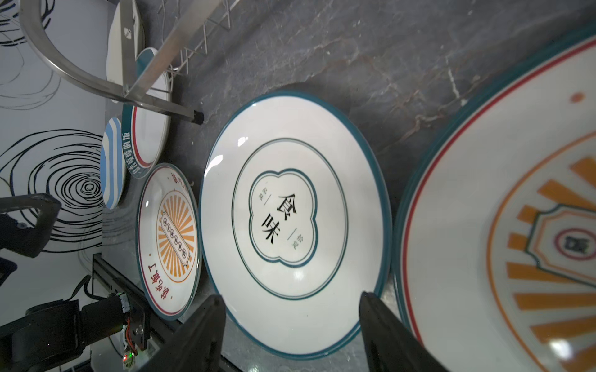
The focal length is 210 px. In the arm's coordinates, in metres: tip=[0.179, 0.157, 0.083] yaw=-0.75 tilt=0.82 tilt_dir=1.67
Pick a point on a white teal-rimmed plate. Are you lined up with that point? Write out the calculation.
White teal-rimmed plate: pixel (295, 211)
Spot straight below the gripper: (349, 263)
Offset right in the image ≈ -0.051 m
Offset up in the image ≈ 0.032 m
Image right, in the arm's axes = (cos(yaw), sin(yaw)) = (cos(-0.75), sin(-0.75)) = (0.732, -0.682)
Image up, in the arm's axes = (-sin(yaw), cos(yaw)) = (0.682, 0.732)
Move = offset right × image right + offset up × image up = -0.051 × (0.732, -0.682) + 0.032 × (0.682, 0.732) = (-0.016, 0.058) m
Target = tip + move = (0.179, 0.157) + (-0.016, 0.058) = (0.163, 0.215) m
Length of the move = √((-0.016)² + 0.058²) = 0.060 m
Lined up (within 0.02 m)? 0.060 ≥ 0.02, so no
